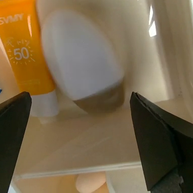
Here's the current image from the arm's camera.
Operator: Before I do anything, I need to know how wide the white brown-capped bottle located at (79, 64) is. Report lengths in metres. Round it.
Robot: 0.06 metres
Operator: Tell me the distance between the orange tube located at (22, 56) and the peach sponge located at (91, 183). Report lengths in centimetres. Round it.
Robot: 15 centimetres
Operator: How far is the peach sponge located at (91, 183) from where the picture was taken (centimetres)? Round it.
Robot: 21 centimetres
